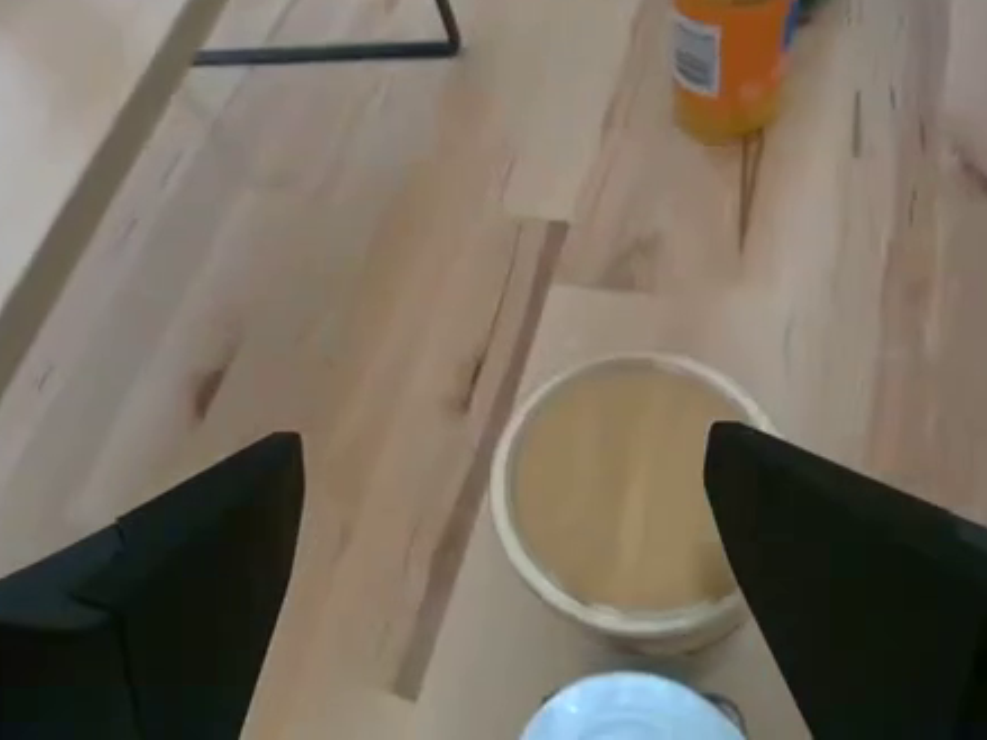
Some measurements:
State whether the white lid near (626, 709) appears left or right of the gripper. right
